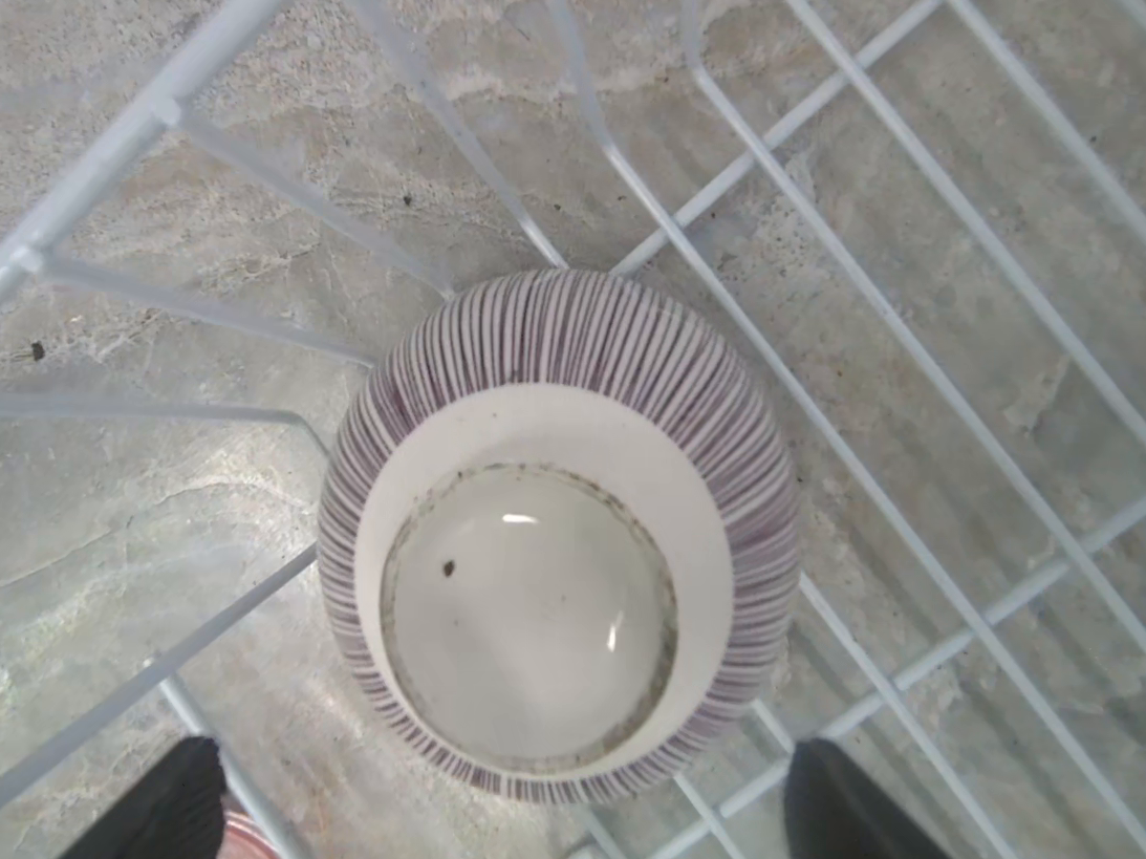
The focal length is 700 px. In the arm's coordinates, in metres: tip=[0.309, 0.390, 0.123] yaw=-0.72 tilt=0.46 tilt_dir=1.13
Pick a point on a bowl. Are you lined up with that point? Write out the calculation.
Bowl: at (561, 541)
Spot straight below the gripper: (515, 699)
Offset right in the image: about 0.007 m
Offset up in the image: about 0.025 m
Image right, in the arm's axes = (cos(yaw), sin(yaw)) = (cos(-0.72), sin(-0.72)) = (0.752, -0.659)
Image up, in the arm's axes = (-sin(yaw), cos(yaw)) = (0.659, 0.752)
Move = offset right * image right + offset up * image up = 0.007 * (0.752, -0.659) + 0.025 * (0.659, 0.752) = (0.022, 0.014) m
New position = tip + move = (0.309, 0.390) + (0.022, 0.014) = (0.331, 0.404) m
Distance to move = sqrt(0.022^2 + 0.014^2) = 0.026 m
Lined up (within 0.02 m)? 0.026 >= 0.02, so no
